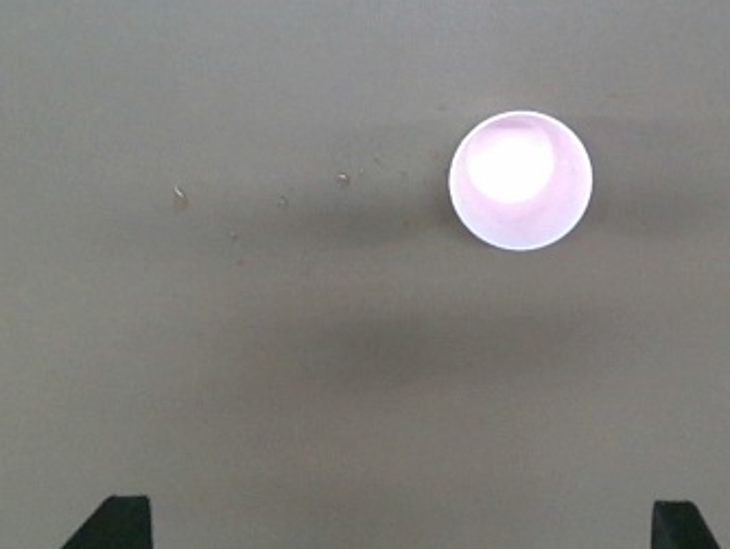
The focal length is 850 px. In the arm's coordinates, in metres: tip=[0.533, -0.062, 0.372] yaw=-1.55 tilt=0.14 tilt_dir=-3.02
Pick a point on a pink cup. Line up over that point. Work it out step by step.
Pink cup: at (523, 182)
Spot straight below the gripper: (433, 161)
Gap right in the image ≈ 0.055 m
Gap up in the image ≈ -0.012 m
Image right, in the arm's axes = (cos(yaw), sin(yaw)) = (cos(-1.55), sin(-1.55)) = (0.021, -1.000)
Image up, in the arm's axes = (-sin(yaw), cos(yaw)) = (1.000, 0.021)
Move = gap right × image right + gap up × image up = 0.055 × (0.021, -1.000) + (-0.012) × (1.000, 0.021) = (-0.011, -0.055) m
Target = tip + move = (0.533, -0.062) + (-0.011, -0.055) = (0.522, -0.117) m
Length of the move = √((-0.011)² + (-0.055)²) = 0.056 m
Lined up before moving (within 0.02 m)? 0.056 ≥ 0.02, so no
